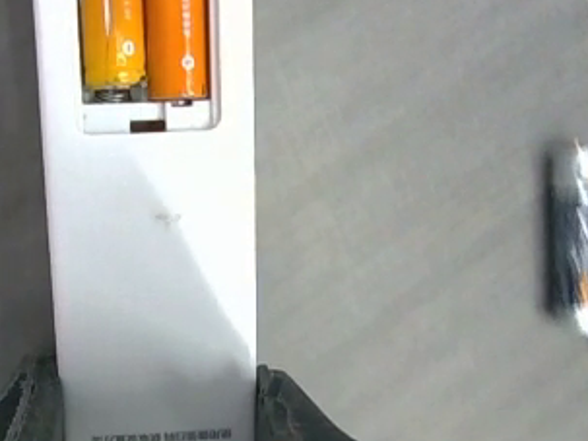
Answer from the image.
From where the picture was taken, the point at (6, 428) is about 10 cm away.
